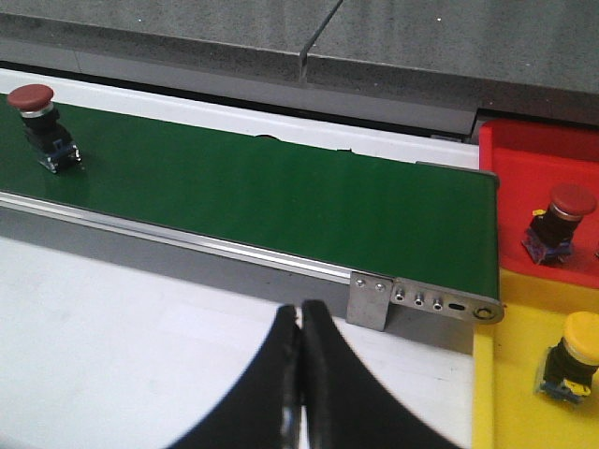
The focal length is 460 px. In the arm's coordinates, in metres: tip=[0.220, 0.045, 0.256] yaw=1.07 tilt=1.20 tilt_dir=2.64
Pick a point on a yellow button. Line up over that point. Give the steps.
Yellow button: pixel (581, 326)
Going straight down, the gripper lands: below the image
Gap right in the image ≈ 0.183 m
Gap up in the image ≈ 0.115 m
Image right, in the arm's axes = (cos(yaw), sin(yaw)) = (cos(1.07), sin(1.07)) = (0.480, 0.877)
Image up, in the arm's axes = (-sin(yaw), cos(yaw)) = (-0.877, 0.480)
Move = gap right × image right + gap up × image up = 0.183 × (0.480, 0.877) + 0.115 × (-0.877, 0.480) = (-0.013, 0.216) m
Goal = tip + move = (0.220, 0.045) + (-0.013, 0.216) = (0.207, 0.261) m
Distance to move = √((-0.013)² + 0.216²) = 0.216 m
Lined up to begin with (within 0.02 m)? 0.216 ≥ 0.02, so no
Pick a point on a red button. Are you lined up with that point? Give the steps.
Red button: pixel (573, 198)
Going straight down, the gripper lands: below the image
Gap right in the image ≈ 0.232 m
Gap up in the image ≈ 0.241 m
Image right, in the arm's axes = (cos(yaw), sin(yaw)) = (cos(1.07), sin(1.07)) = (0.480, 0.877)
Image up, in the arm's axes = (-sin(yaw), cos(yaw)) = (-0.877, 0.480)
Move = gap right × image right + gap up × image up = 0.232 × (0.480, 0.877) + 0.241 × (-0.877, 0.480) = (-0.100, 0.319) m
Goal = tip + move = (0.220, 0.045) + (-0.100, 0.319) = (0.120, 0.364) m
Distance to move = √((-0.100)² + 0.319²) = 0.334 m
Lined up (within 0.02 m)? 0.334 ≥ 0.02, so no
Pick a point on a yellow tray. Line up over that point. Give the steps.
Yellow tray: pixel (515, 416)
Going straight down, the gripper lands: below the image
Gap right in the image ≈ 0.150 m
Gap up in the image ≈ 0.089 m
Image right, in the arm's axes = (cos(yaw), sin(yaw)) = (cos(1.07), sin(1.07)) = (0.480, 0.877)
Image up, in the arm's axes = (-sin(yaw), cos(yaw)) = (-0.877, 0.480)
Move = gap right × image right + gap up × image up = 0.150 × (0.480, 0.877) + 0.089 × (-0.877, 0.480) = (-0.006, 0.174) m
Goal = tip + move = (0.220, 0.045) + (-0.006, 0.174) = (0.214, 0.219) m
Distance to move = √((-0.006)² + 0.174²) = 0.174 m
Lined up to begin with (within 0.02 m)? 0.174 ≥ 0.02, so no
